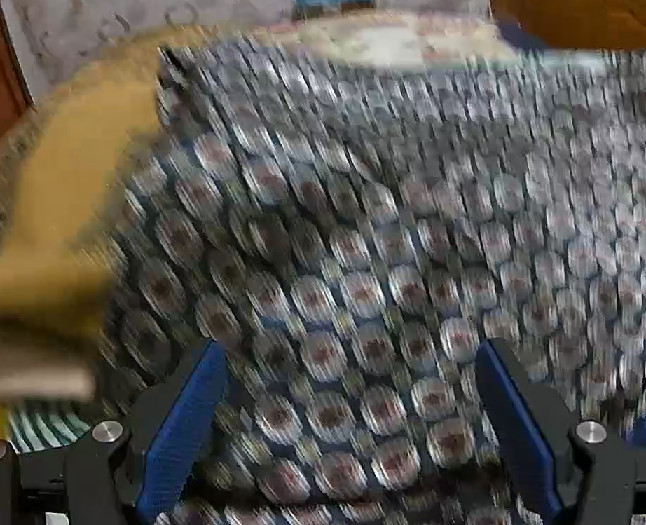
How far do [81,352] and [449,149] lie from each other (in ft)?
0.716

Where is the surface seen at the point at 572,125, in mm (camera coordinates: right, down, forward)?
(179, -97, 262)

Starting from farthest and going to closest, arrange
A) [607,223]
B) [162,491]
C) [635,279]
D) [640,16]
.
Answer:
[640,16] → [607,223] → [635,279] → [162,491]

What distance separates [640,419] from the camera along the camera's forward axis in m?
0.125

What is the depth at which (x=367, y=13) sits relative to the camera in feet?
4.249

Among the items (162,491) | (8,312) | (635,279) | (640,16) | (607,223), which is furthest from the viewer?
(640,16)

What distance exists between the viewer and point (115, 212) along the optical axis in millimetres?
167

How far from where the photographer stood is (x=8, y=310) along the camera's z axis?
0.144 meters

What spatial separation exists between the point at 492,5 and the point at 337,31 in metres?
1.266

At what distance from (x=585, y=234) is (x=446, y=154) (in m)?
0.091

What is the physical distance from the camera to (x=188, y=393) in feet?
0.296

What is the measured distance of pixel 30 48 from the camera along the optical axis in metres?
1.538

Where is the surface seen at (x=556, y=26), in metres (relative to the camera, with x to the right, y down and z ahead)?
(1.020, -1.026, 1.480)

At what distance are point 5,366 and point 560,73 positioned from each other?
456 mm

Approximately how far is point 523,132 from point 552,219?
8.7 cm

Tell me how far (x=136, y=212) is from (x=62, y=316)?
0.171ft

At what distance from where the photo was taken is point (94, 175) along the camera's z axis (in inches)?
7.38

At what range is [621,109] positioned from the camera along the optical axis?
28.0 cm

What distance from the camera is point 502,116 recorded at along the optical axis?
26.8 centimetres

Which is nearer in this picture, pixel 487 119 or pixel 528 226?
pixel 528 226

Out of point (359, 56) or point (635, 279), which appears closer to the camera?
point (635, 279)

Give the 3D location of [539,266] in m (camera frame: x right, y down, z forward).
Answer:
(0.099, 0.003, 0.181)
